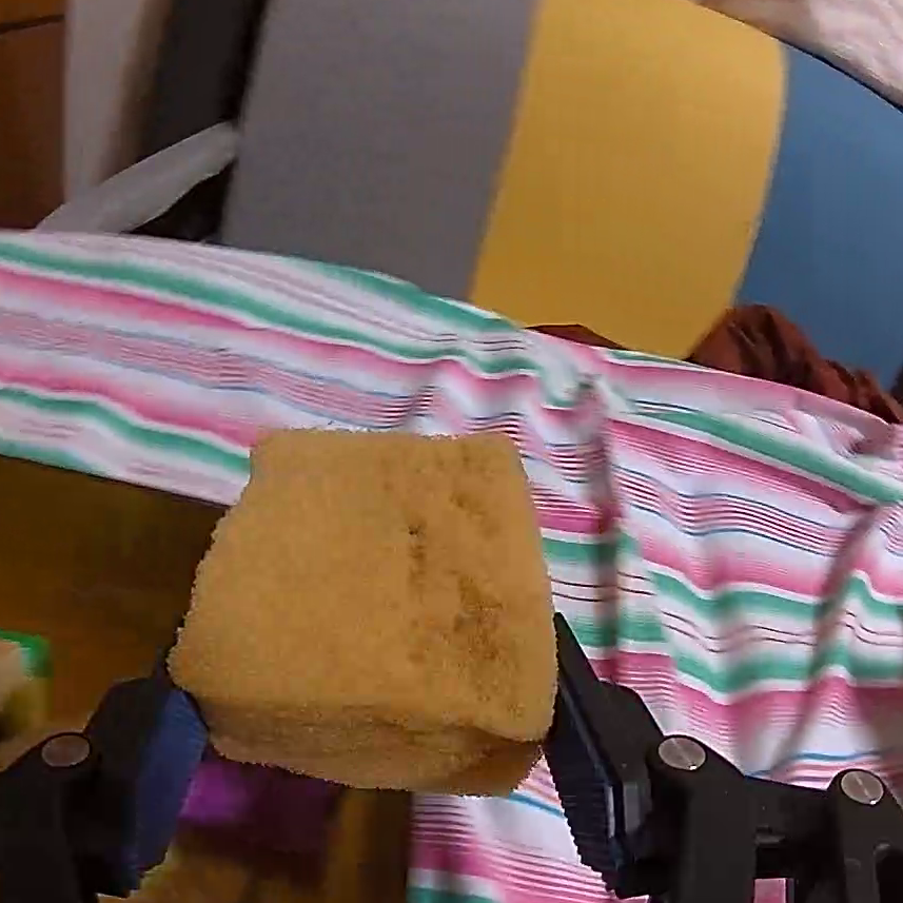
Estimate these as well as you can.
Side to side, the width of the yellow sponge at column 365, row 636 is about 6.0 centimeters.
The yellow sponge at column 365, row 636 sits 10.0 centimeters from the camera.
